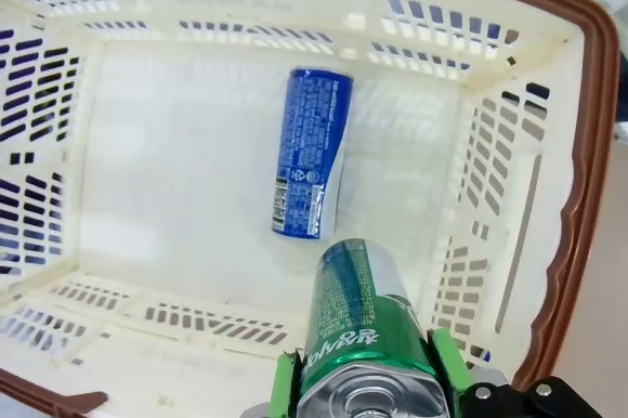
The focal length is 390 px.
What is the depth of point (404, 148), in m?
0.332
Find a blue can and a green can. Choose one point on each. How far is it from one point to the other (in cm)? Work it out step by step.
Blue can: pixel (312, 151), depth: about 28.4 cm
Green can: pixel (368, 348), depth: about 11.0 cm
Gap in the image plane: about 10.0 cm
Depth gap = 28.4 - 11.0 = 17.4 cm
Total distance = sqrt(gap in the image plane^2 + depth gap^2) = sqrt(10.0^2 + 17.4^2) = 20.1 cm
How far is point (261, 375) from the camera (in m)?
0.252
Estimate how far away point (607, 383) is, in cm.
40.0
